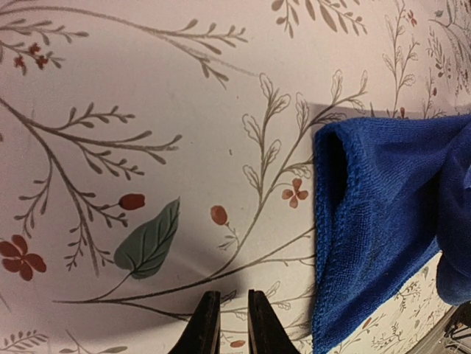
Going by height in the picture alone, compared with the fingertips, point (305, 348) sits lower.
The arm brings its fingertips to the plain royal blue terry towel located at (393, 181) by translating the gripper 7.1 centimeters right, 4.2 centimeters up and 2.4 centimeters forward.
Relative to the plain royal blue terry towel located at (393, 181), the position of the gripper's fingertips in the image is lower.
